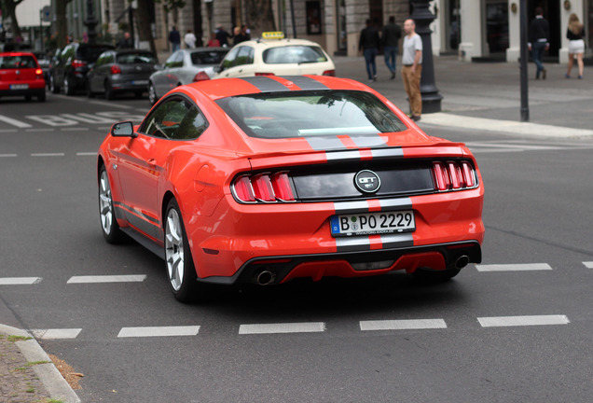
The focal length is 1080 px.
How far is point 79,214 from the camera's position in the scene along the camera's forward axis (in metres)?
10.7

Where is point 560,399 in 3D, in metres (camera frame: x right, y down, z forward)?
(1.15, 0.86, 4.68)

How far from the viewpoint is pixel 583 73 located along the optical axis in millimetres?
29984

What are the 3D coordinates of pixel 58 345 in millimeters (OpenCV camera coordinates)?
(-1296, 784, 5852)

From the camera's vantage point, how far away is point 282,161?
6.00 meters

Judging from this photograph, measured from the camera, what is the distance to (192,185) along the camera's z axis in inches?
253

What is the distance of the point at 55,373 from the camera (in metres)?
5.04

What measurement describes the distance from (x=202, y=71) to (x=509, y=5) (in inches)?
634

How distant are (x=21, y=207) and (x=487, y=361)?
23.4 ft

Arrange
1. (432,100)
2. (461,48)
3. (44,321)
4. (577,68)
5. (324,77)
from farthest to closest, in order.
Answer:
(461,48)
(577,68)
(432,100)
(324,77)
(44,321)

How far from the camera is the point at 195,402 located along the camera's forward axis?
4.78m

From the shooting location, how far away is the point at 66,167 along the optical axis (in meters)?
14.9

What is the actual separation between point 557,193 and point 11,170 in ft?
25.0

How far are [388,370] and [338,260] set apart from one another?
1.01 m

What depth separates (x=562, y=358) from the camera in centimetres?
533

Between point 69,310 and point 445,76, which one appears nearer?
point 69,310

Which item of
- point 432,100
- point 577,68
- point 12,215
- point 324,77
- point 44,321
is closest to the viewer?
point 44,321

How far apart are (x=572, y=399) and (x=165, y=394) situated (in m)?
1.82

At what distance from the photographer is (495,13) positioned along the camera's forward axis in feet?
129

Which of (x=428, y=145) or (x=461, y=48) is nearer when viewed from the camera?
(x=428, y=145)

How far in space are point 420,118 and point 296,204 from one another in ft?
49.7

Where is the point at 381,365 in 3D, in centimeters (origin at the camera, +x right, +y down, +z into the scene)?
(42, 81, 531)
